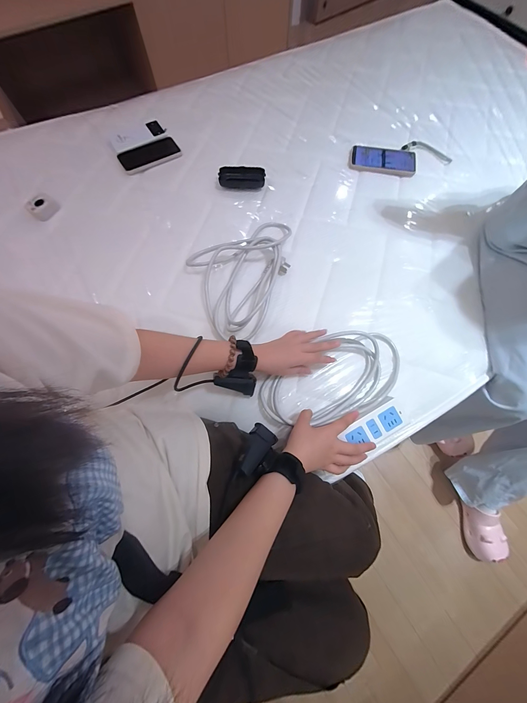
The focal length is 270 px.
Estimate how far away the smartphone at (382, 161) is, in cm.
70.2
